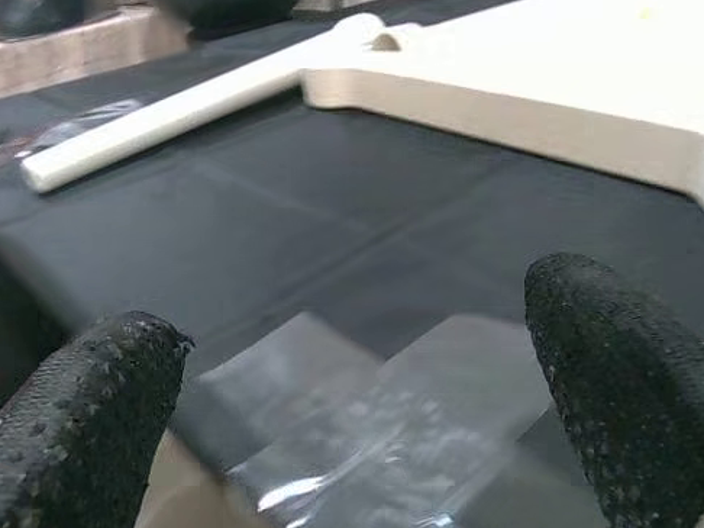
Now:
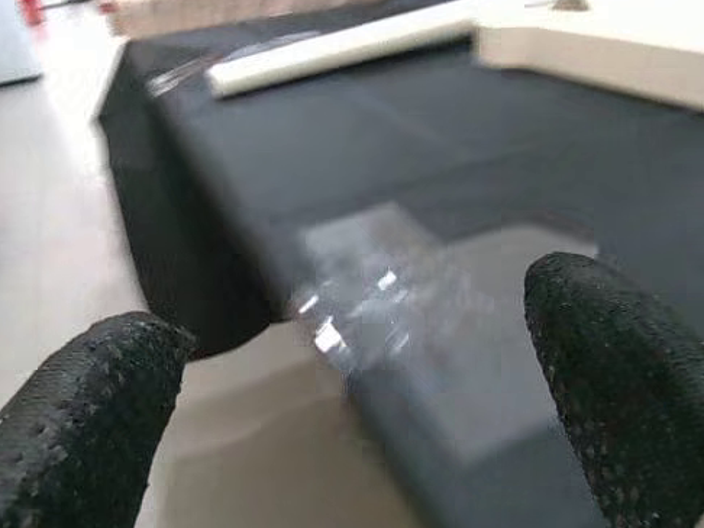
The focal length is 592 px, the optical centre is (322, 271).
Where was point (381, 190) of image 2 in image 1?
[281, 296]
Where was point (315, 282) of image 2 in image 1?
[252, 445]
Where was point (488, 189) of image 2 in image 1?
[396, 274]
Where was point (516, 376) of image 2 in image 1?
out of view
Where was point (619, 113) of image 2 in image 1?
[480, 161]
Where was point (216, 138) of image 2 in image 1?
[52, 253]
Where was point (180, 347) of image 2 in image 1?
on the gripper
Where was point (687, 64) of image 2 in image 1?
[527, 106]
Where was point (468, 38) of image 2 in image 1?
[299, 90]
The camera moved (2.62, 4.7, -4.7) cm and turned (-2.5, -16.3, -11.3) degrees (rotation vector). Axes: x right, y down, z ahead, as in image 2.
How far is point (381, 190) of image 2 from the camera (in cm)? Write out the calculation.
Match in image 1: (281, 296)
Lens distortion: small
Corrected for the turn = (281, 296) rotated by (2.5, 16.3, 11.3) degrees = (449, 279)
Shift in y = 279 − 190 = 89 px
Pixels from centre = 279 − 271 = 8 px
Depth = (focal length × move down − pixels from centre × move ahead) ÷ shift = (592 × 4.7 − 8 × (-4.7)) ÷ 89 = (2782.4 − (-37.6)) ÷ 89 = 2820 ÷ 89 = 31.7 cm
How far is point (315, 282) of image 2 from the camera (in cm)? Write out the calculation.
Match in image 1: (252, 445)
Lens distortion: small
Corrected for the turn = (252, 445) rotated by (2.5, 16.3, 11.3) degrees = (390, 417)
Shift in y = 417 − 282 = 135 px
Pixels from centre = 417 − 271 = 146 px
Depth = (focal length × move down − pixels from centre × move ahead) ÷ shift = (592 × 4.7 − 146 × (-4.7)) ÷ 135 = (2782.4 − (-686.2)) ÷ 135 = 3468.6 ÷ 135 = 25.7 cm
